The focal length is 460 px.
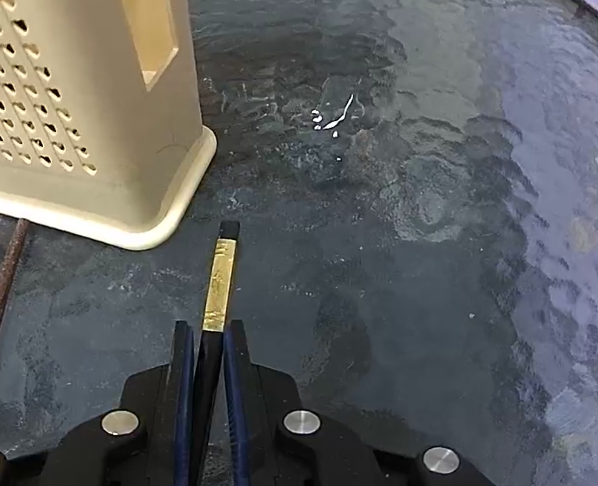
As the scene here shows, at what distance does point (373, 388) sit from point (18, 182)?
5.51 inches

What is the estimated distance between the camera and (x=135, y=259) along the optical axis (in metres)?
0.15

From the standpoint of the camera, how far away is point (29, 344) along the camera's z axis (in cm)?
13.0

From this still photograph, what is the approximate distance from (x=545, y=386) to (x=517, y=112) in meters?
0.13

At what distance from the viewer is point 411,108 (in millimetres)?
200

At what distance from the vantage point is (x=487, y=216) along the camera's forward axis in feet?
0.54

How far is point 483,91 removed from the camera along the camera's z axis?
20.9 centimetres

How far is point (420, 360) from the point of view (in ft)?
0.44

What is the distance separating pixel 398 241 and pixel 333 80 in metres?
0.10

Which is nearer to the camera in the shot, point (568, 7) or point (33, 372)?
point (33, 372)

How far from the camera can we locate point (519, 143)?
18.8 cm

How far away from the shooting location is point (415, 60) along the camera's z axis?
222 millimetres

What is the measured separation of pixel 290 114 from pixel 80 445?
162 millimetres

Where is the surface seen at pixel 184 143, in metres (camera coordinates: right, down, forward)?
(-0.040, -0.035, 0.156)

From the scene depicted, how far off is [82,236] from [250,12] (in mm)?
178

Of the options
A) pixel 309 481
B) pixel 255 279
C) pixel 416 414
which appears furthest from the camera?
pixel 255 279

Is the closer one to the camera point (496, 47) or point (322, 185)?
point (322, 185)

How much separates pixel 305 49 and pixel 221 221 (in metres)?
0.12

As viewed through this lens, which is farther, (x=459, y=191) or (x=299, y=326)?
(x=459, y=191)

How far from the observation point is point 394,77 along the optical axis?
0.698 ft

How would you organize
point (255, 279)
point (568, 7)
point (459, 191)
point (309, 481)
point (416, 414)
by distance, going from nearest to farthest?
1. point (309, 481)
2. point (416, 414)
3. point (255, 279)
4. point (459, 191)
5. point (568, 7)

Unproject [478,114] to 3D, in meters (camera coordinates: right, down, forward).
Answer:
(0.087, -0.058, 0.199)

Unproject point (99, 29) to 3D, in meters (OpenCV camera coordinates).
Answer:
(-0.044, -0.049, 0.089)
